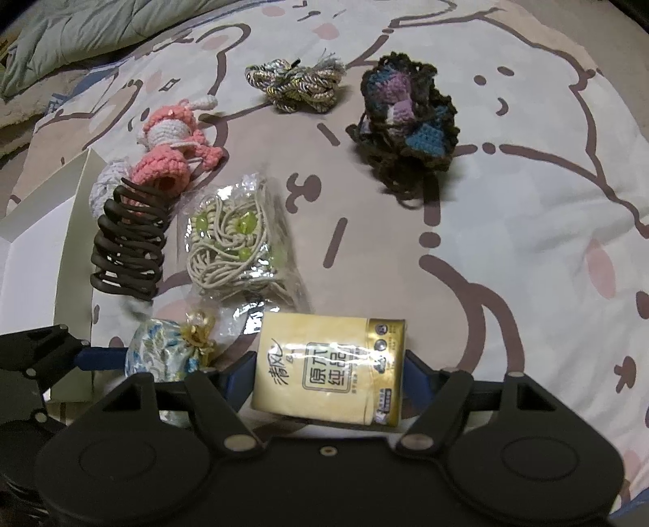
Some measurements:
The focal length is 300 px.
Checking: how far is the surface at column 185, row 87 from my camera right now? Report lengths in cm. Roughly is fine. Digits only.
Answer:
29
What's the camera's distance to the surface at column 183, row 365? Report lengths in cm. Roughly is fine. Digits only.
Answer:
15
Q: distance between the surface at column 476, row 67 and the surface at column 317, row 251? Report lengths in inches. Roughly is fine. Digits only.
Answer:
10
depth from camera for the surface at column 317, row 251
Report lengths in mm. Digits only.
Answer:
203
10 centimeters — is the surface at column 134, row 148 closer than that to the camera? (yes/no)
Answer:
no
